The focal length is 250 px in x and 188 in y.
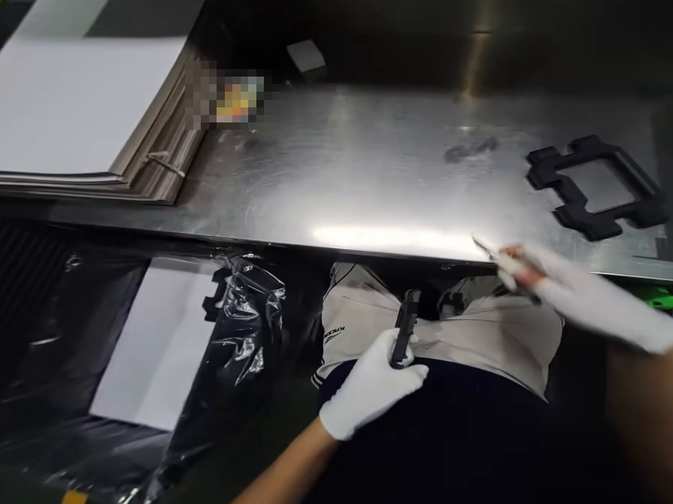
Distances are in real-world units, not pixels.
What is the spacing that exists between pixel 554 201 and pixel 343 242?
309mm

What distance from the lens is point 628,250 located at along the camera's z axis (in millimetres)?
233

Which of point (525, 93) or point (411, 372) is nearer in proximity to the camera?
point (411, 372)

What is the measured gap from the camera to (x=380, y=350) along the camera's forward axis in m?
0.30

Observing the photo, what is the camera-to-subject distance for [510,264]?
0.22 metres

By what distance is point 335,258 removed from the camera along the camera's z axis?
0.67 metres

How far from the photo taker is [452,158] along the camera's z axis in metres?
0.34

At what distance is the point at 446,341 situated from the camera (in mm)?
397

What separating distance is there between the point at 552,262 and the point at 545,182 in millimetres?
184

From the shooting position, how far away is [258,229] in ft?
1.32

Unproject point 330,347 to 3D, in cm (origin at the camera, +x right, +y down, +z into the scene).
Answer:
(-0.9, 24.3, 49.1)

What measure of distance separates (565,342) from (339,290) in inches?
17.91

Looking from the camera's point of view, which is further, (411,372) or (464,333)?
(464,333)

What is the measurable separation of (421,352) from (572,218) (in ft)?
1.16

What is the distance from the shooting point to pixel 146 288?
0.77 metres

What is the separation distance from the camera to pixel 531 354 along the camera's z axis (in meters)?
0.34

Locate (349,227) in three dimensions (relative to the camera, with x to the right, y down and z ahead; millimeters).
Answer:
(19, -46, 357)

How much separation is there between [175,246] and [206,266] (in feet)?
0.43

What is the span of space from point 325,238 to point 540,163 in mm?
329

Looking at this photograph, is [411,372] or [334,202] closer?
[411,372]

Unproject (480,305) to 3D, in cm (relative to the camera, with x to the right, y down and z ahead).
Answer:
(27.3, 13.9, 42.3)
